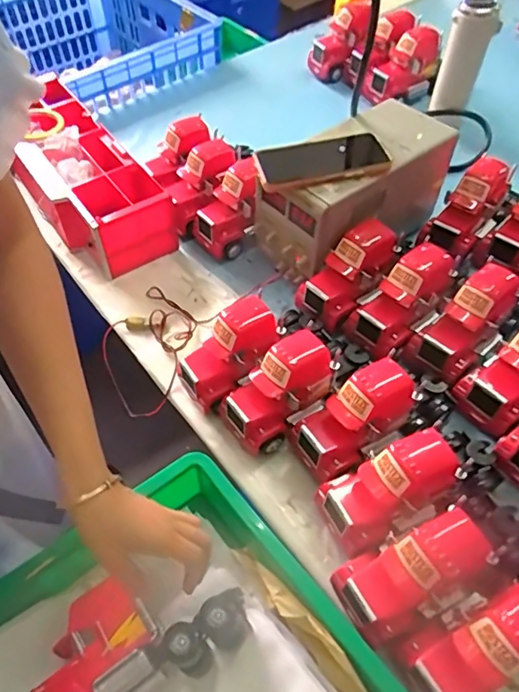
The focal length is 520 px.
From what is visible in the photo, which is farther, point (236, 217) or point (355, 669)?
point (236, 217)

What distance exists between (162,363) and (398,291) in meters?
0.317

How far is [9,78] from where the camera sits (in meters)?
0.296

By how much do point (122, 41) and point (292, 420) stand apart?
1.490 m

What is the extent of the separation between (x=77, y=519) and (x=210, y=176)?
57.2 cm

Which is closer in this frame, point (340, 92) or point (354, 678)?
point (354, 678)

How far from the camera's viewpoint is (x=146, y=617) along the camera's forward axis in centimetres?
44.2

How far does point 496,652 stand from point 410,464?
0.517 feet

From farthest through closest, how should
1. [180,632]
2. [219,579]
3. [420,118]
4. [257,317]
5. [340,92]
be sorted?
[340,92]
[420,118]
[257,317]
[219,579]
[180,632]

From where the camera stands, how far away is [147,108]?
1.138m

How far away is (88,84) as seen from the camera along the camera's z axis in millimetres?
1095

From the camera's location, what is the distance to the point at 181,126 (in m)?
0.858

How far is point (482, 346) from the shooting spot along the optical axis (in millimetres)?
682

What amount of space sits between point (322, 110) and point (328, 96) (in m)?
0.033

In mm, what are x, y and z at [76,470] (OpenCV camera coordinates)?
(-154, 104, 414)

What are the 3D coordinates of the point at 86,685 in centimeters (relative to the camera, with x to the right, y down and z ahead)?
(-14.5, 28.5, 40.1)

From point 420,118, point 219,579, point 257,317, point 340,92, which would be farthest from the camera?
point 340,92

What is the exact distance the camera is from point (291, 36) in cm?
124.6

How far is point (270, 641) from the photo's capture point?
18.78 inches

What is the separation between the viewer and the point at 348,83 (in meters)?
1.144

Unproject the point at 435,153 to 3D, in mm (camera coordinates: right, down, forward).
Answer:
(245, -267, 776)

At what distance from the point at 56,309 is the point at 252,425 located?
0.833 ft
